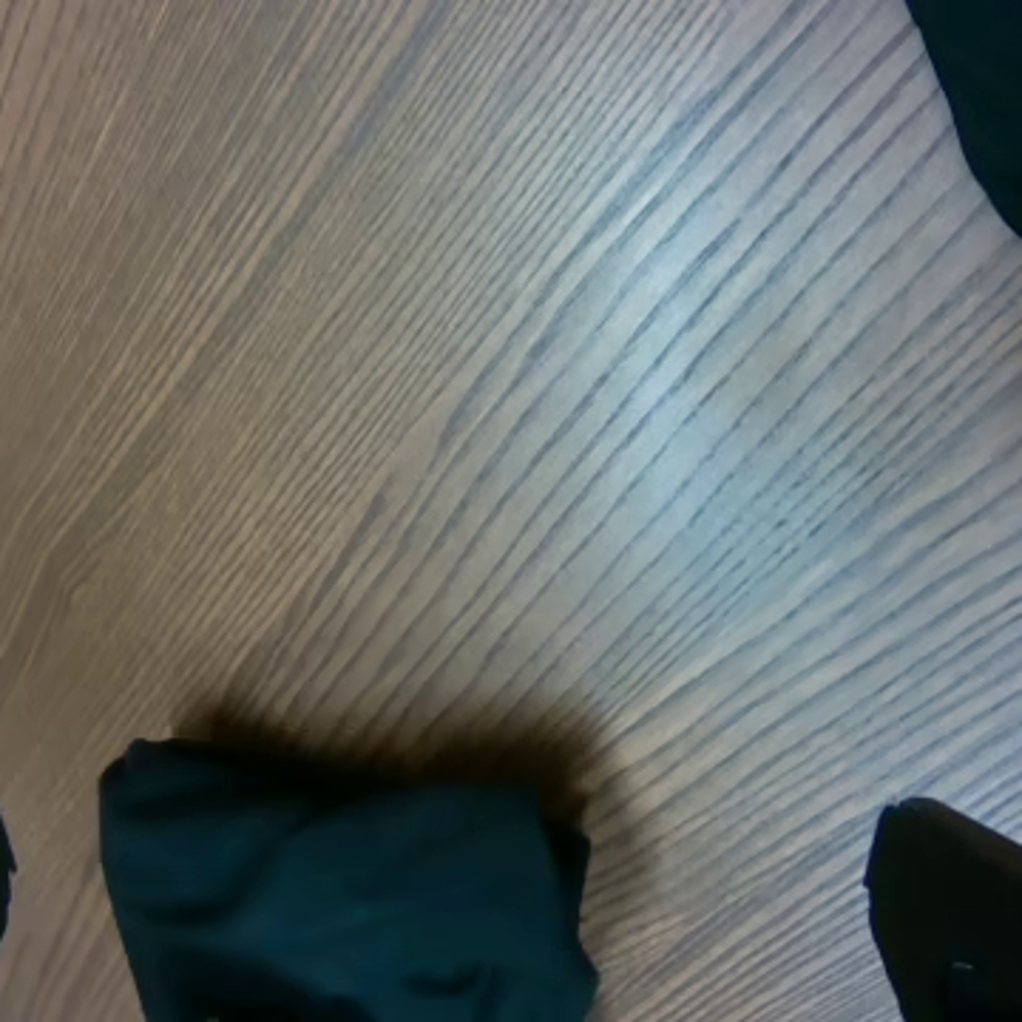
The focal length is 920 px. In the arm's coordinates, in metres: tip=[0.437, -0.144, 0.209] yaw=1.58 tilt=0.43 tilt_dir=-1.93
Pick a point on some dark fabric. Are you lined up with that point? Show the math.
Dark fabric: at (336, 895)
Going straight down, the gripper lands at: (712, 444)
Gap right in the picture ~ -0.108 m
Gap up in the picture ~ -0.162 m
Picture right, in the arm's axes = (cos(yaw), sin(yaw)) = (cos(1.58), sin(1.58)) = (-0.009, 1.000)
Picture up, in the arm's axes = (-sin(yaw), cos(yaw)) = (-1.000, -0.009)
Move = gap right * picture right + gap up * picture up = -0.108 * (-0.009, 1.000) + (-0.162) * (-1.000, -0.009) = (0.163, -0.107) m
Target = tip + move = (0.437, -0.144) + (0.163, -0.107) = (0.600, -0.251) m
Distance to move = sqrt(0.163**2 + (-0.107)**2) = 0.195 m
Lined up (within 0.02 m)? 0.195 >= 0.02, so no
